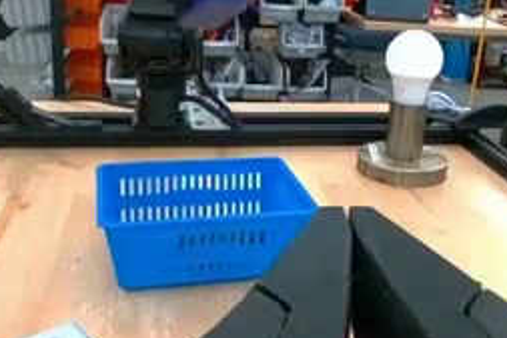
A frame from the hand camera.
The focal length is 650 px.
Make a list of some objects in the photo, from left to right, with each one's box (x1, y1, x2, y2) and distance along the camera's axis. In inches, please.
1. blue plastic basket: [96, 156, 317, 290]; 17.1 in
2. white light bulb: [385, 30, 443, 106]; 26.0 in

